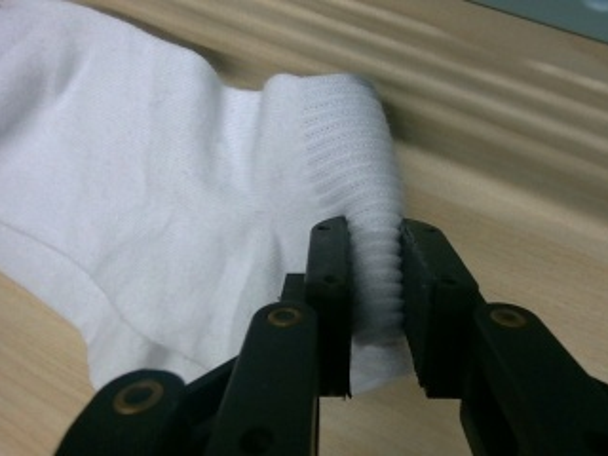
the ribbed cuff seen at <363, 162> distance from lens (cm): 9.7
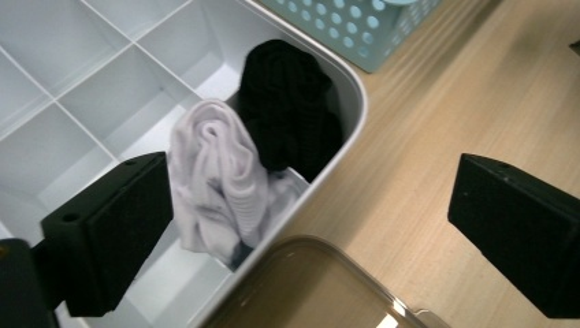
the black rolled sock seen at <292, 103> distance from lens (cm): 16.4
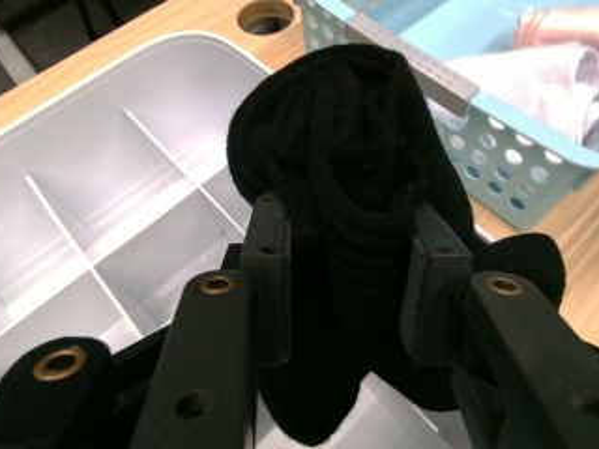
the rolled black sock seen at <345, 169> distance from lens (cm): 8.6
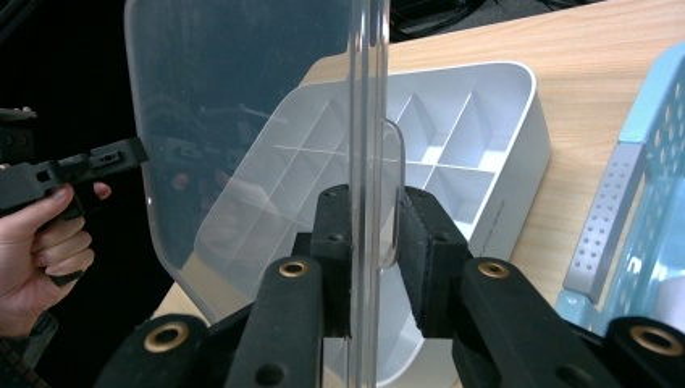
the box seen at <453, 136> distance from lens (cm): 27.3
